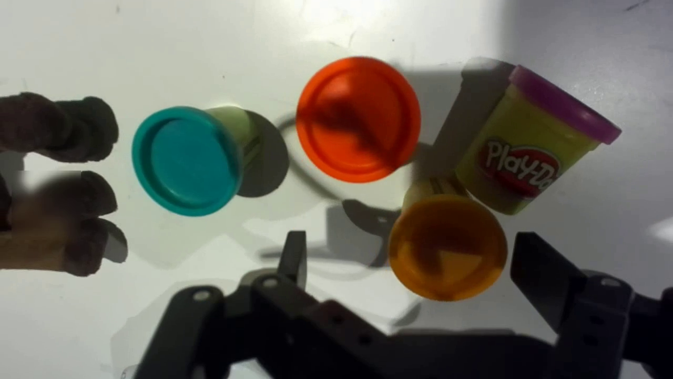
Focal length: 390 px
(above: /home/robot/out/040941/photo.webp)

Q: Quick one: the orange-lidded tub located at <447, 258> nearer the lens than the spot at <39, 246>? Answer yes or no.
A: Yes.
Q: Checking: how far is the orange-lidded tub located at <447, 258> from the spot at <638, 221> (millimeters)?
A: Roughly 116 millimetres.
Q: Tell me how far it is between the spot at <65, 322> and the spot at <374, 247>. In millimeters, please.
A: 253 millimetres
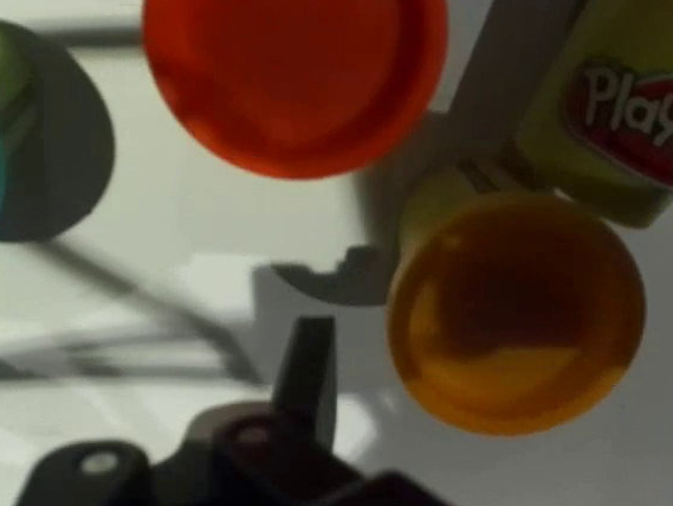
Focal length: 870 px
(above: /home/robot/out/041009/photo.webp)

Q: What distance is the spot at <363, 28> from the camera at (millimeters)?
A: Looks like 149 millimetres.
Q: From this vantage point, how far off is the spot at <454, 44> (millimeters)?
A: It's roughly 199 millimetres from the lens.
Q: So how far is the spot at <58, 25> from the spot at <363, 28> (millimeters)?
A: I'd say 83 millimetres.
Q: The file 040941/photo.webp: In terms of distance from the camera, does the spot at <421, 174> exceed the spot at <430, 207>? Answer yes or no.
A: Yes.
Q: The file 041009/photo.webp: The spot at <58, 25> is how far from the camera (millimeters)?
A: 197 millimetres.
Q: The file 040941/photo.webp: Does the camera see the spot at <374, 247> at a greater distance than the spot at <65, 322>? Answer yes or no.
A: No.
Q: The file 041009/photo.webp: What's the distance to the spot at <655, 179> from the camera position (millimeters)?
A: Somewhere near 171 millimetres.
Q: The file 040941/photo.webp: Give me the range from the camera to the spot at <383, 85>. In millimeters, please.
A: Maybe 152 millimetres.
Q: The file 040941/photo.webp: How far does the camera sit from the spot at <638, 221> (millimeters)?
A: The depth is 207 millimetres.
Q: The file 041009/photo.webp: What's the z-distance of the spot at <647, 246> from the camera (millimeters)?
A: Around 221 millimetres.
